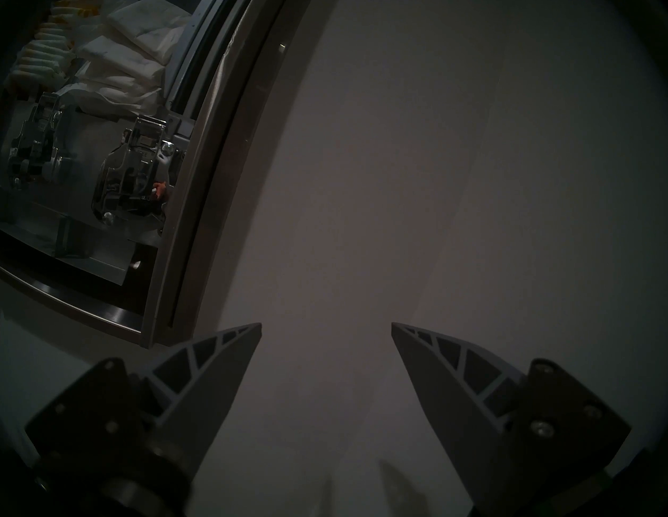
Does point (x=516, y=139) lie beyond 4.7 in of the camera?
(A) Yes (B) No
A
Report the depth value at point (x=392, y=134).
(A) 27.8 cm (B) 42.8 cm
A
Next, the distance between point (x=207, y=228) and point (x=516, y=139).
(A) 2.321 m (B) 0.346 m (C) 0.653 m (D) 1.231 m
B
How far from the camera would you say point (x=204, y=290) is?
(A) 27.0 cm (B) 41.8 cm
A
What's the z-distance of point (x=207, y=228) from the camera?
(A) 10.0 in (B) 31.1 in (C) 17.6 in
A
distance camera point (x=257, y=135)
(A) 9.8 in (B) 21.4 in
A
